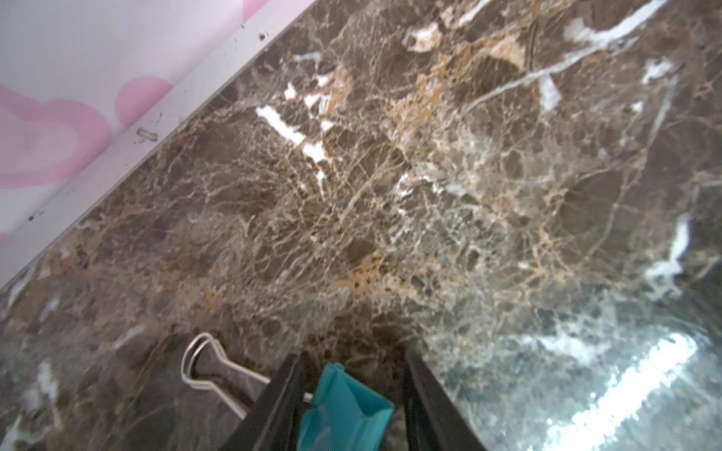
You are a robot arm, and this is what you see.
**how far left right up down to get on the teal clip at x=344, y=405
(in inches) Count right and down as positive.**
-0.1, 0.1

